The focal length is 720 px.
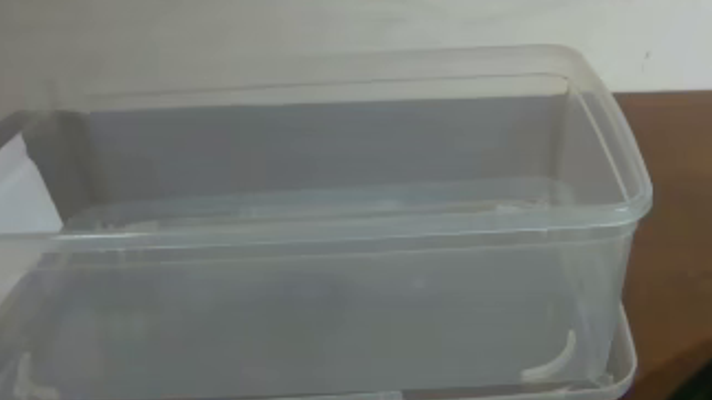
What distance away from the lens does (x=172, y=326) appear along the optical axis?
30.8cm

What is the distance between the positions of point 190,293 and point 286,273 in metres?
0.041

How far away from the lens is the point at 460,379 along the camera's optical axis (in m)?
0.320

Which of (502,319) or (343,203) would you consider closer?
(502,319)

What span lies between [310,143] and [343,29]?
0.599 feet

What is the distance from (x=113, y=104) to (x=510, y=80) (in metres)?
0.240

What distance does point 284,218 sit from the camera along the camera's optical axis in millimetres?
474

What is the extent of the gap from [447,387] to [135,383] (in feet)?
0.456

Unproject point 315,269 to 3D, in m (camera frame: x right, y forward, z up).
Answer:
(-0.015, 0.282, -0.027)

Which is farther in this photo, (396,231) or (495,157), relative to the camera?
(495,157)

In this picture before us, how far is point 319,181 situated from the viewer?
0.472m

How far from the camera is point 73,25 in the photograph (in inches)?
24.95

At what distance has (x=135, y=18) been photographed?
0.624 meters

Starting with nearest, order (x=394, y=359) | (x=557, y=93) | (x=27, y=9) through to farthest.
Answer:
(x=394, y=359) → (x=557, y=93) → (x=27, y=9)

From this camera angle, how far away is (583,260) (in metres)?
0.271

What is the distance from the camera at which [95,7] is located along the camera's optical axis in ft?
2.043

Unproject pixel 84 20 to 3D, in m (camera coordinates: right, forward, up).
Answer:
(-0.226, 0.630, 0.151)

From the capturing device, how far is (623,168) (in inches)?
11.09

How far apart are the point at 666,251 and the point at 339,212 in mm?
205

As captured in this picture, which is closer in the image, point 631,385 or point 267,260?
point 267,260

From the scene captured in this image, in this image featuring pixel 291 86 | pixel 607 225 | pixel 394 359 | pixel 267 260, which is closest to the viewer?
pixel 607 225

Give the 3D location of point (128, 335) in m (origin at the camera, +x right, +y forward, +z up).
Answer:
(-0.094, 0.312, -0.057)

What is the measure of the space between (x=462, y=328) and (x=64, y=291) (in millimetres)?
161
